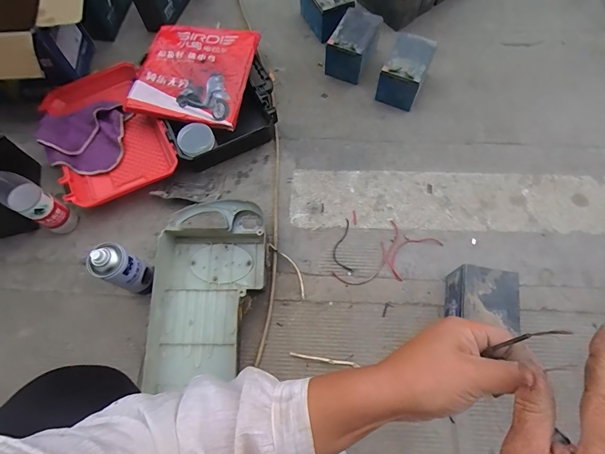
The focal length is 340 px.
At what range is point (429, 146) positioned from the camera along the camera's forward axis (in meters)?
0.854

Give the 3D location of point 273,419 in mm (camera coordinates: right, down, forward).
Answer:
(-24, 159, 283)

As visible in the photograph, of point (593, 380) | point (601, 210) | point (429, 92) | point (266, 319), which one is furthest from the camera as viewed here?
point (429, 92)

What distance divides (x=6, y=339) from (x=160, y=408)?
2.221ft

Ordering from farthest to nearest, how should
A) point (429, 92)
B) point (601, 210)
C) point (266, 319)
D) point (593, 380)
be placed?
point (429, 92) > point (601, 210) > point (266, 319) > point (593, 380)

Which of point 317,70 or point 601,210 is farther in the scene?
point 317,70

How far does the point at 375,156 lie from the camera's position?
0.853 metres

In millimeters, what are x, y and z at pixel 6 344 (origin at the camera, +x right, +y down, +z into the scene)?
(-634, 252, 732)

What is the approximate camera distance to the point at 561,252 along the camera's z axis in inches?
29.37

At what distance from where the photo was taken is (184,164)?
2.624 ft

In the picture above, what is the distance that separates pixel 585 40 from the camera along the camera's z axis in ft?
3.253

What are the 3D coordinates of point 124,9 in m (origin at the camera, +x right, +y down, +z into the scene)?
(-0.579, -0.708, 1.113)

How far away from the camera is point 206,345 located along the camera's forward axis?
2.200 ft

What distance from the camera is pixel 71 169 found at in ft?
2.677

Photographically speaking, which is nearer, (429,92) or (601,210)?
(601,210)

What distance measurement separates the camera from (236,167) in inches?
32.96

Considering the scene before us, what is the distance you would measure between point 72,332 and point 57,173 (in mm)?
392

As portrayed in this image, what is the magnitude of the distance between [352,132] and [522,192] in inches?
16.84

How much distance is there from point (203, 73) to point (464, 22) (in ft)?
2.635

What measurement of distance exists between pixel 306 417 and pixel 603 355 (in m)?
0.205

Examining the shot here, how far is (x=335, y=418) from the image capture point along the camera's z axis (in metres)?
0.271

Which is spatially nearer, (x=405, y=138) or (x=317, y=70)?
(x=405, y=138)

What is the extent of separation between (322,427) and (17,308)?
31.35 inches
